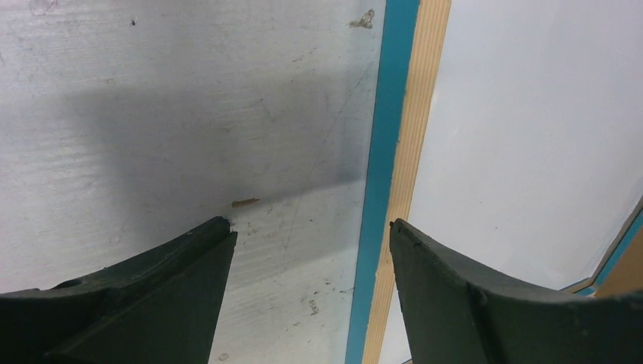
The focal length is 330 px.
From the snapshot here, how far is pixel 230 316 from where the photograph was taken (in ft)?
0.60

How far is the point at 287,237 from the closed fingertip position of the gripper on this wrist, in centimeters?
2.6

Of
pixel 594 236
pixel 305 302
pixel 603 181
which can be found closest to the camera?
pixel 305 302

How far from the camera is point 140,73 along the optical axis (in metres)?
0.11

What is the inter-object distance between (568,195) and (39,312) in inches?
13.09

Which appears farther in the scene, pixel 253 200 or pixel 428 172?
pixel 428 172

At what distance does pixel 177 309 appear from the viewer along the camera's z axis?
3.73 inches

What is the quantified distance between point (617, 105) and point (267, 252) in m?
0.27

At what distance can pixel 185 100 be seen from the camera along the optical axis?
118mm

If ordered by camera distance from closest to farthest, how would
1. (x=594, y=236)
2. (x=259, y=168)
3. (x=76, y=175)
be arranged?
(x=76, y=175), (x=259, y=168), (x=594, y=236)

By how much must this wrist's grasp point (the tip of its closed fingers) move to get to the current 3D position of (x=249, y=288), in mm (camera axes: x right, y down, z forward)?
(-33, 39, 28)

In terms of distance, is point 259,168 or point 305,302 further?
point 305,302

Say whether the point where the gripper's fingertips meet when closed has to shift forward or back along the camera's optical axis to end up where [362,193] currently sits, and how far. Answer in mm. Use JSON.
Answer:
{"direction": "forward", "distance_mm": 27}

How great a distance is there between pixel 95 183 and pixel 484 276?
0.13 metres

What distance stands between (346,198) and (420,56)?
7.7 centimetres

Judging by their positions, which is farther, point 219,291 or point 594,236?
point 594,236

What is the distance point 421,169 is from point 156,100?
0.14m

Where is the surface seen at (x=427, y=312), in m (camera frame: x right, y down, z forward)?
(0.031, 0.037, 0.096)

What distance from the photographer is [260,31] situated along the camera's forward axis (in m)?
0.12

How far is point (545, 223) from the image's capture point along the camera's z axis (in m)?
0.28

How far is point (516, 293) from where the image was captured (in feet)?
0.21

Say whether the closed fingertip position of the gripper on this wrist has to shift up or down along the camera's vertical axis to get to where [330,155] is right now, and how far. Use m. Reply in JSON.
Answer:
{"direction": "up", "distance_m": 0.032}

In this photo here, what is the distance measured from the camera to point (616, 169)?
28.2cm

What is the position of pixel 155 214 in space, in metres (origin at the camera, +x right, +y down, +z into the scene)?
(-0.068, 0.012, 0.135)

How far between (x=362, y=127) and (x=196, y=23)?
8.2cm

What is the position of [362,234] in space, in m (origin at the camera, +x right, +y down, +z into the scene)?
(0.025, 0.028, 0.192)

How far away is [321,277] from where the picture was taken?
19.7 centimetres
